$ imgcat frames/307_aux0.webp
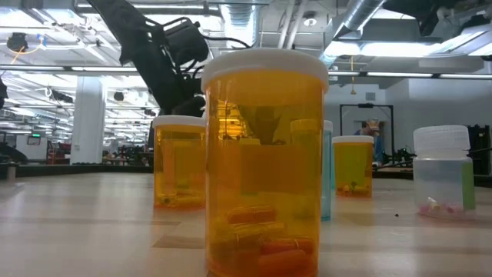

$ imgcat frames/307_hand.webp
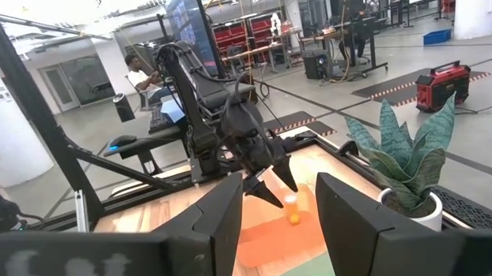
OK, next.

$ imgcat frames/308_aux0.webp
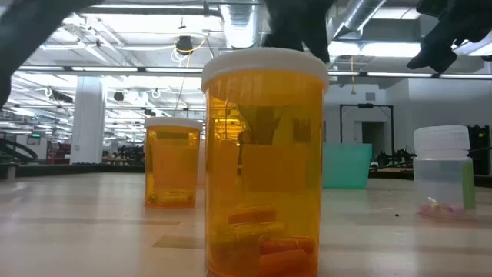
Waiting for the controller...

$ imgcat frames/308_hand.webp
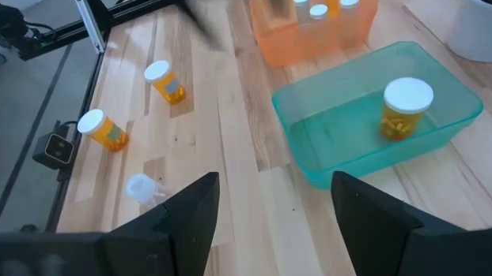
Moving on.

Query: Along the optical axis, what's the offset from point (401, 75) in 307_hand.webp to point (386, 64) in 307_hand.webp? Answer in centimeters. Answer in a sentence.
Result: The difference in camera distance, point (386, 64) in 307_hand.webp minus point (401, 75) in 307_hand.webp, is 69 centimetres.
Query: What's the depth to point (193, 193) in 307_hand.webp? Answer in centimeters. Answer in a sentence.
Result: The depth of point (193, 193) in 307_hand.webp is 78 centimetres.
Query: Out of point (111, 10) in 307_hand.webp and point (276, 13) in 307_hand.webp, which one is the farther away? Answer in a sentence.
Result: Looking at point (111, 10) in 307_hand.webp and point (276, 13) in 307_hand.webp, the one further back is point (276, 13) in 307_hand.webp.
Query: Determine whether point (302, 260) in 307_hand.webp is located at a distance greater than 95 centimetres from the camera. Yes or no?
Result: No
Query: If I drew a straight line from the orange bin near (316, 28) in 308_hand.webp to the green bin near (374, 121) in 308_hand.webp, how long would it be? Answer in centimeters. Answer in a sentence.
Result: Going straight from the orange bin near (316, 28) in 308_hand.webp to the green bin near (374, 121) in 308_hand.webp covers 16 centimetres.
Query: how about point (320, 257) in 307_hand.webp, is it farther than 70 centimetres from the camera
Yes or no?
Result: No
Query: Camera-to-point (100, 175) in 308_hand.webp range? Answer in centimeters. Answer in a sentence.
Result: Along the camera's viewing axis, point (100, 175) in 308_hand.webp is 42 centimetres out.
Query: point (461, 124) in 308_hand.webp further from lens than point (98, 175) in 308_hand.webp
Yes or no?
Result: No
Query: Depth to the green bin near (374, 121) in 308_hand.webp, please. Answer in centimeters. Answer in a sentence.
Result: Along the camera's viewing axis, the green bin near (374, 121) in 308_hand.webp is 33 centimetres out.
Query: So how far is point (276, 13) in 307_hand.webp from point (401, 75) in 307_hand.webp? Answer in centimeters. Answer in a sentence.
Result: The distance from point (276, 13) in 307_hand.webp to point (401, 75) in 307_hand.webp is 287 centimetres.
